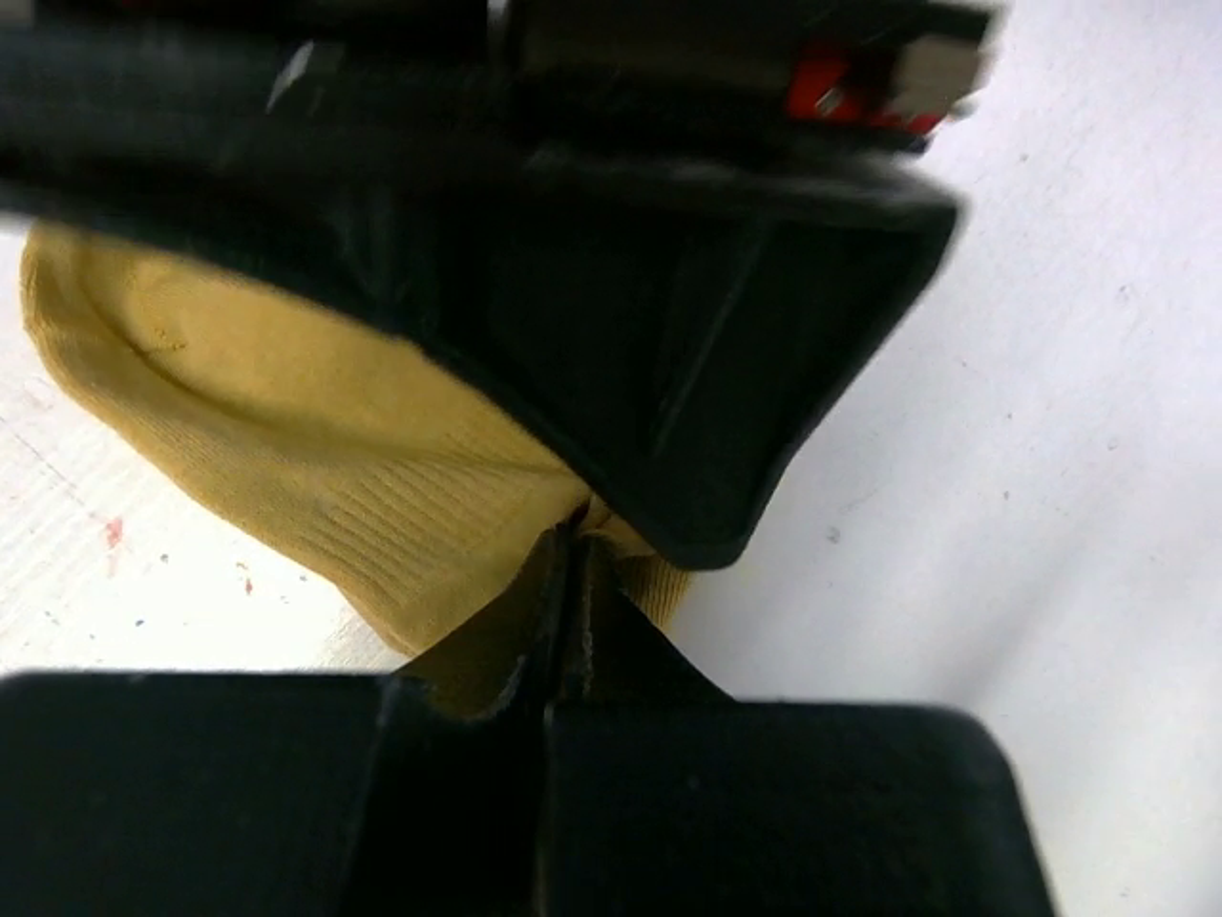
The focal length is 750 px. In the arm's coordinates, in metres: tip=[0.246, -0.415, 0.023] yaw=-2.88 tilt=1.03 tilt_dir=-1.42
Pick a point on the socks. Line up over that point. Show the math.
Socks: pixel (289, 430)
Where the gripper would land: (572, 553)
Error right in the image ≈ -0.059 m
Error up in the image ≈ 0.024 m
Image right, in the arm's axes = (cos(yaw), sin(yaw)) = (cos(-2.88), sin(-2.88)) = (-0.966, -0.259)
Image up, in the arm's axes = (-sin(yaw), cos(yaw)) = (0.259, -0.966)
Move = error right × image right + error up × image up = -0.059 × (-0.966, -0.259) + 0.024 × (0.259, -0.966) = (0.063, -0.008) m
Target = tip + move = (0.246, -0.415) + (0.063, -0.008) = (0.309, -0.423) m
Distance to move = √(0.063² + (-0.008)²) = 0.064 m
Lined up before moving (within 0.02 m)? 0.064 ≥ 0.02, so no
